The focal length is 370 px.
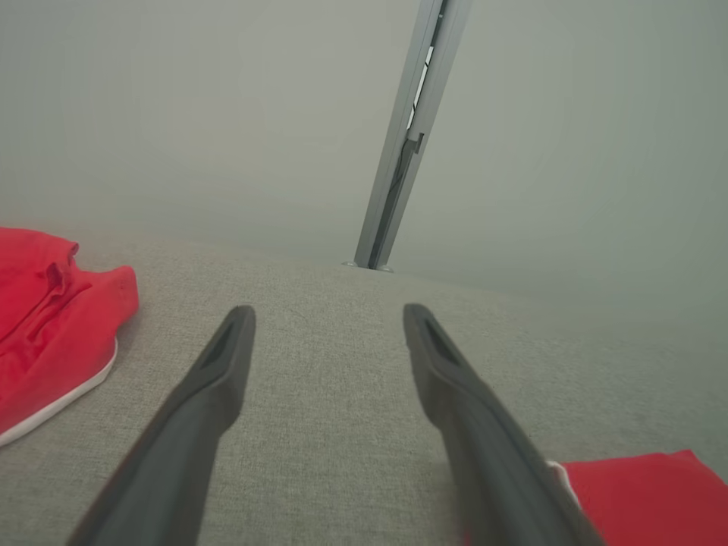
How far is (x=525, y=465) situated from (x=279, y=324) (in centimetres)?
25.9

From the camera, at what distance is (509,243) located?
0.778 metres

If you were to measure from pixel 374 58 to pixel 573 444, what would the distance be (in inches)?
22.42

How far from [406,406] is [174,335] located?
0.171 metres

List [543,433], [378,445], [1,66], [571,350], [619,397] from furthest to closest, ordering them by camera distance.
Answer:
1. [1,66]
2. [571,350]
3. [619,397]
4. [543,433]
5. [378,445]

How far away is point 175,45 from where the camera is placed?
1.779 ft

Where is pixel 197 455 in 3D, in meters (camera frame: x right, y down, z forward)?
(-0.031, 0.034, 0.068)

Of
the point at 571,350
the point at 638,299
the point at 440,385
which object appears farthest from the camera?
the point at 638,299

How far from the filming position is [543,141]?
0.685m

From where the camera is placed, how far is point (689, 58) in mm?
635

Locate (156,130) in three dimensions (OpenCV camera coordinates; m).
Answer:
(-0.346, -0.239, 0.597)

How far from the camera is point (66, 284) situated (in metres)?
0.238

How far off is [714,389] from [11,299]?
0.637m

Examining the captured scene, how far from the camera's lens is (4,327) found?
0.221 metres

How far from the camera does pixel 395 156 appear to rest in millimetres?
671

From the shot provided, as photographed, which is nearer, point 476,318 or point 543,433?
point 543,433

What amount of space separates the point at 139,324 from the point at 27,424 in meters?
0.098

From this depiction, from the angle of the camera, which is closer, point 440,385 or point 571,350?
point 440,385

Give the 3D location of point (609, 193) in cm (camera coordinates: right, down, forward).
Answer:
(46.3, -15.0, 74.1)

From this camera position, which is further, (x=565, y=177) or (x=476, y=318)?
(x=565, y=177)

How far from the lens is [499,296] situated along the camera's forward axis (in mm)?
487

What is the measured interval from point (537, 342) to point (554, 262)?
1.586 feet

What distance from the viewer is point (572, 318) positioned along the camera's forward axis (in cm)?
47.7
